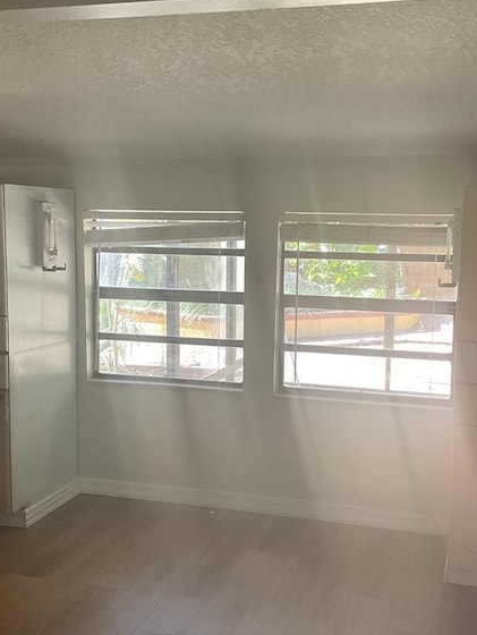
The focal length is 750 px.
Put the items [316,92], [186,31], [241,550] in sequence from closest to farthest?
[186,31]
[316,92]
[241,550]

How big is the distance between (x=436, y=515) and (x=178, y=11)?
293 centimetres

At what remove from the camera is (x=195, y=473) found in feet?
14.2

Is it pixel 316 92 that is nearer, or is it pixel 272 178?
pixel 316 92

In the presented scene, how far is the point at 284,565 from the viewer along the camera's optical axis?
355cm

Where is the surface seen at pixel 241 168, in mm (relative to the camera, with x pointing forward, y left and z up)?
(4077, -20, 806)

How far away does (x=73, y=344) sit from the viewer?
444 centimetres

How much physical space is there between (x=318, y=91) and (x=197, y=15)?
2.31 ft

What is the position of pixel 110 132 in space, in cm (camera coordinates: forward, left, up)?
(372, 63, 91)

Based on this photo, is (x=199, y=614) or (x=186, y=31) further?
(x=199, y=614)

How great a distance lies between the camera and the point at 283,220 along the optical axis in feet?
13.3

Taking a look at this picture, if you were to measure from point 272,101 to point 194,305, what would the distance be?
1.51m

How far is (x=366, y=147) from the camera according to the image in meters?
3.77

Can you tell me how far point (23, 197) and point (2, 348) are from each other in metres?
0.77

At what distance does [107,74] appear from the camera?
9.58 ft

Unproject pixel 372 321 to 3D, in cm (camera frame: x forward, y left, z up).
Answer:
(401, -72, -2)

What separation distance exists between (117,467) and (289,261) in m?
1.60

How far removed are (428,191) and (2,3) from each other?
2369mm

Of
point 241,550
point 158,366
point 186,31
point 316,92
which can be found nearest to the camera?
point 186,31

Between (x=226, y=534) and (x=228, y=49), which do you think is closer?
(x=228, y=49)

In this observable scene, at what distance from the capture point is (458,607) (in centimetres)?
317

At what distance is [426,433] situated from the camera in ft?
12.8

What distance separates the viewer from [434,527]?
393cm
